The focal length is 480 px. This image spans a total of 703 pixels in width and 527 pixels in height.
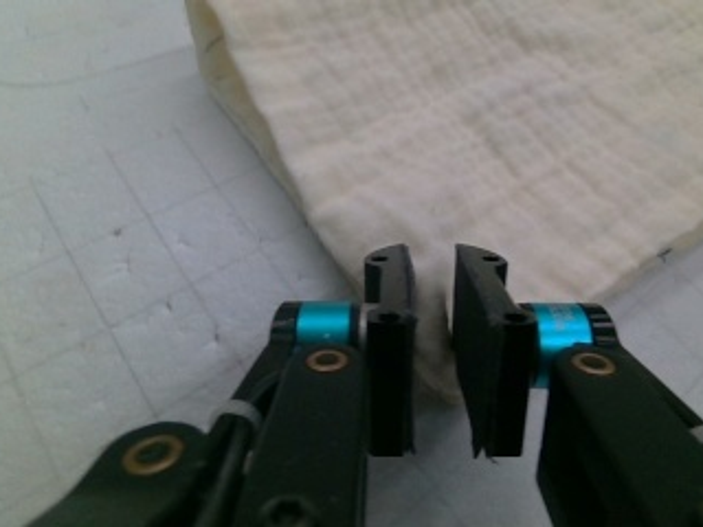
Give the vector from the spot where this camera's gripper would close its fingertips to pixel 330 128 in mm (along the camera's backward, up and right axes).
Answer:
(-24, 46, -23)

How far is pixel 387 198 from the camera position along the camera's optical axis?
4.53 inches

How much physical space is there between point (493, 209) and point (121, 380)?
0.332 ft

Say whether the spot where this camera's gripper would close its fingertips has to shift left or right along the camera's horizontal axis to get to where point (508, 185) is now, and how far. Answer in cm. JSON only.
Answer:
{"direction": "right", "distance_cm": 3.0}

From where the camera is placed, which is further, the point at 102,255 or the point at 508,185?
the point at 508,185

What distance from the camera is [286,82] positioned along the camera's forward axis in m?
0.136

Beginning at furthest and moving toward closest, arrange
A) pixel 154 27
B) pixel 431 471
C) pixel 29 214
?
pixel 154 27, pixel 29 214, pixel 431 471

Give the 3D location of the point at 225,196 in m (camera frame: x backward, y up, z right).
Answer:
(-0.134, 0.018, -0.034)

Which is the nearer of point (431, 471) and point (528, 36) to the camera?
point (431, 471)

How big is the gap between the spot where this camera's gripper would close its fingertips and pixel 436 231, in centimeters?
1.5

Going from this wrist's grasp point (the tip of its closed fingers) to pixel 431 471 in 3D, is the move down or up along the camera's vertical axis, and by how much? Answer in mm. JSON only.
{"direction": "down", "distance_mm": 38}

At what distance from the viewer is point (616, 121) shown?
164 millimetres

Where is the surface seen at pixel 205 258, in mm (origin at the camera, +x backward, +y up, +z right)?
(-124, 1, -37)

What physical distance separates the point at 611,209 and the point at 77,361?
0.497ft

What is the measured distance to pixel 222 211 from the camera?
0.131 m

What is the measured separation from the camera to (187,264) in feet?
0.401

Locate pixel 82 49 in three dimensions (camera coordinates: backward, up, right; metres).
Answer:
(-0.156, 0.068, -0.085)

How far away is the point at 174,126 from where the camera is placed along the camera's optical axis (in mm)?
144

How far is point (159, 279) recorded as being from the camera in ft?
0.393

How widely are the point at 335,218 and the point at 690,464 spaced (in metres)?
0.082

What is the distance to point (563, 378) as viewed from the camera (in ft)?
0.209

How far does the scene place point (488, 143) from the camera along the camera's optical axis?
0.148 meters

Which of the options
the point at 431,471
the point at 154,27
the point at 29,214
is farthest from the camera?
the point at 154,27

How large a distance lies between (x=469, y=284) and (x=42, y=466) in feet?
0.297

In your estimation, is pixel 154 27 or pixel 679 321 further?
pixel 154 27

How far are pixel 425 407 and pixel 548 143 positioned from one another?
101 millimetres

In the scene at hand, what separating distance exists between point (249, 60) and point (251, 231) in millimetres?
48
